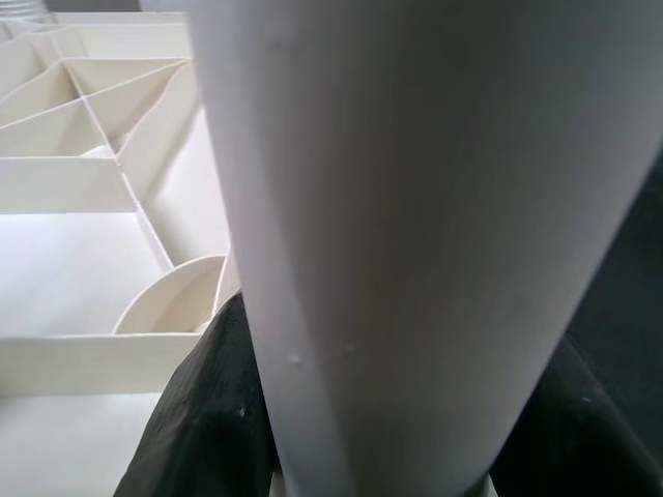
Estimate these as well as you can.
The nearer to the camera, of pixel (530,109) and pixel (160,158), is pixel (530,109).
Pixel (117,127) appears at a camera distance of 30.1 cm.
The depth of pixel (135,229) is 22.1 cm.
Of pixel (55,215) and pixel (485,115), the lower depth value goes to pixel (485,115).
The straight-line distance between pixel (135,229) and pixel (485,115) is 21.6 cm.
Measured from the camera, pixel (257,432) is 5.8 cm away.
